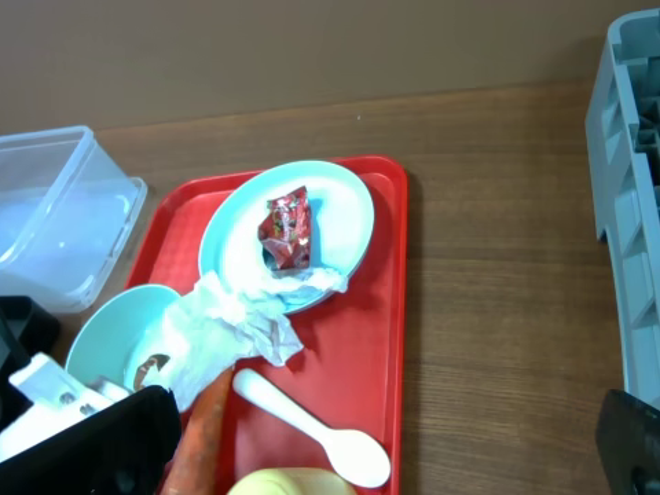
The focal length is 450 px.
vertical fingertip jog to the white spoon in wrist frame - Down 19.7 centimetres
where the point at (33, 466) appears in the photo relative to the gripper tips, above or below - Below
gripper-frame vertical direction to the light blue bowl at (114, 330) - Down
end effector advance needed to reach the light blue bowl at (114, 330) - 27.2 centimetres
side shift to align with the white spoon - Left 2.1 centimetres
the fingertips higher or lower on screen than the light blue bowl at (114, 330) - Lower
